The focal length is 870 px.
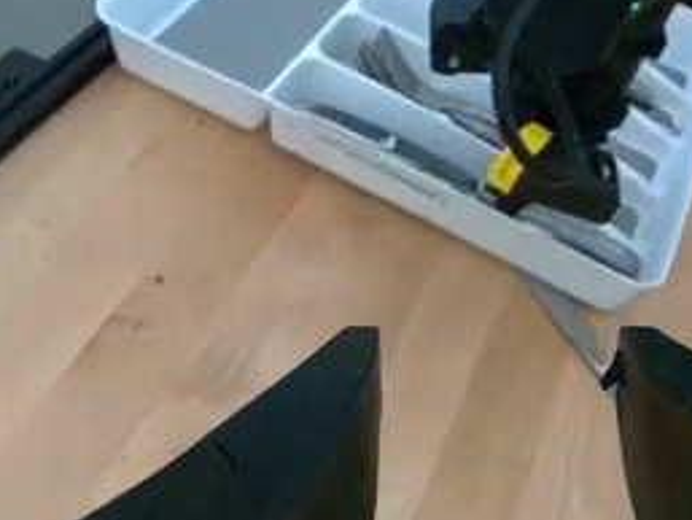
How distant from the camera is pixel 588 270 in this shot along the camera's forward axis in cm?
50.8

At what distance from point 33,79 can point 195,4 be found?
0.137 metres

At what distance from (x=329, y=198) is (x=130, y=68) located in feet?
0.507

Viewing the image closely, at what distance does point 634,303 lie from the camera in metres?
0.544

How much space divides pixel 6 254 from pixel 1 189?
4.6cm

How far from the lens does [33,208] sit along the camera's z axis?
1.671ft

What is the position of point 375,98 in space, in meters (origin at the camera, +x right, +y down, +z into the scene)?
(0.020, -0.104, 0.555)

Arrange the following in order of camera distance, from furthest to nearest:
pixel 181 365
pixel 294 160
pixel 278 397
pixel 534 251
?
pixel 294 160 > pixel 534 251 > pixel 181 365 > pixel 278 397

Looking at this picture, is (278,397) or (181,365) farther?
(181,365)

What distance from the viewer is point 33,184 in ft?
1.705

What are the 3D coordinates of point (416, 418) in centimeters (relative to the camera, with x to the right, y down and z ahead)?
(3.9, 8.5, 47.1)

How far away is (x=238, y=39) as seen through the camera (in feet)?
2.021

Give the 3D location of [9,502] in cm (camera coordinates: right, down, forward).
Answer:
(-15.1, 10.9, 41.5)

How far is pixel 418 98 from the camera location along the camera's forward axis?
579mm

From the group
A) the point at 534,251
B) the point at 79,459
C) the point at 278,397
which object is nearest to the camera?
the point at 278,397

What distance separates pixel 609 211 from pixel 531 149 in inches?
2.04

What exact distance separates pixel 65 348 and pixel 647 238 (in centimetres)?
34.9

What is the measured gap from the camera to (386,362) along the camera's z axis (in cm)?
48.9

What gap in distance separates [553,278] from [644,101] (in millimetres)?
204

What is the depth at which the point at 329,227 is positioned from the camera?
539 mm

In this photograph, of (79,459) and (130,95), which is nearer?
(79,459)

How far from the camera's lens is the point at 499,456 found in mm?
466
